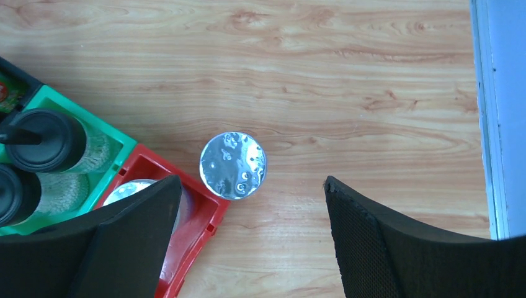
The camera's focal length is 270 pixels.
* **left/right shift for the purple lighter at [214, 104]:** Purple lighter not visible.
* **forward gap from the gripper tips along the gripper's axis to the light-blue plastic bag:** Not visible.
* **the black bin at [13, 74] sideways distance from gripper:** Left 266 millimeters.
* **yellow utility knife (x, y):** No yellow utility knife in view.
